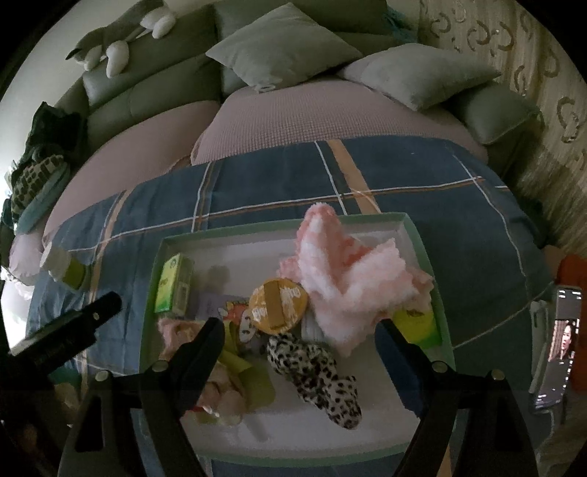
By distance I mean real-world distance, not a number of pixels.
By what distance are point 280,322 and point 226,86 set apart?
938 mm

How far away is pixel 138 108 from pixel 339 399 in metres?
1.117

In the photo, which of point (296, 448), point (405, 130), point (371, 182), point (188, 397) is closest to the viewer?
point (188, 397)

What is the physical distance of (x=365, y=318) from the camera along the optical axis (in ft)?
0.501

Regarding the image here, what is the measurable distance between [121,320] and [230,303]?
172 mm

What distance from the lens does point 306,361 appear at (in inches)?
5.56

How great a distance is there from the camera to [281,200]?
289 mm

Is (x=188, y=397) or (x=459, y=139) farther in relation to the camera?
(x=459, y=139)

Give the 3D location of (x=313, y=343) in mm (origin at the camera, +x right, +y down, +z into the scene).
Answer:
(12, 68, 172)

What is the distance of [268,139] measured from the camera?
15.96 inches

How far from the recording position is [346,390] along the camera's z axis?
12.9 centimetres

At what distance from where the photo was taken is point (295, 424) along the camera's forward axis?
0.524ft

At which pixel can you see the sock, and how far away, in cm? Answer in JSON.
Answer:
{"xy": [349, 275], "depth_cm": 15.5}

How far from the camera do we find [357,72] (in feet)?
1.622

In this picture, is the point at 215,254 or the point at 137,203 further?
the point at 137,203

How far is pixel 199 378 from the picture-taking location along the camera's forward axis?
0.076 meters

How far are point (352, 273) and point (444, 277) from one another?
0.135 metres

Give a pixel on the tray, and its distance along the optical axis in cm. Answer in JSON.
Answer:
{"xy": [418, 239], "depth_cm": 20.9}

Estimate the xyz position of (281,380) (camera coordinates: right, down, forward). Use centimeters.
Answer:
(-1.4, 10.9, 18.1)

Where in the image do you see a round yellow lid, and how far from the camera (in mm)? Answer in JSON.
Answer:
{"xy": [278, 305], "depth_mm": 184}
